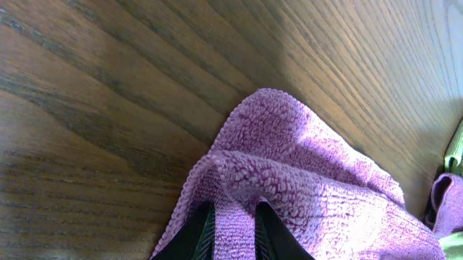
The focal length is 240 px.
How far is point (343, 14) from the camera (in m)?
0.14
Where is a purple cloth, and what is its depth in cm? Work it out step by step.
Pixel: (444, 217)
Endpoints: (444, 173), (444, 236)
Apparent size = 236 - 173 = 63 px
Actual size ≈ 9.8 cm
Depth = focal length · actual size / apparent size = 240 · 9.8 / 63 = 37.3 cm
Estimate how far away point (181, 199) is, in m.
0.10
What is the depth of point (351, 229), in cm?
15.5
